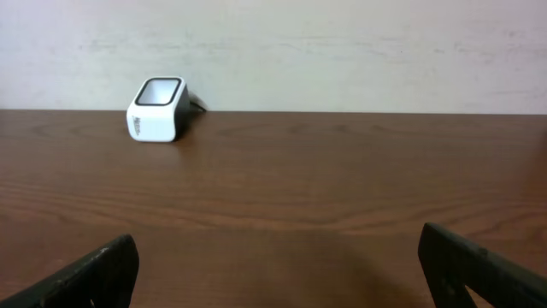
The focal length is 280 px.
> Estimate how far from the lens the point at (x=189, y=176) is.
40.2 centimetres
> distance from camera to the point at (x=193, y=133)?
51.9 centimetres
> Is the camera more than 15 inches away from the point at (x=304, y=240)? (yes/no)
no
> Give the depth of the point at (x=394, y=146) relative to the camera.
46.1 centimetres
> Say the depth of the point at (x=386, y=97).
56.2 centimetres
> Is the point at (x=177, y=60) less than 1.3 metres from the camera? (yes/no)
yes
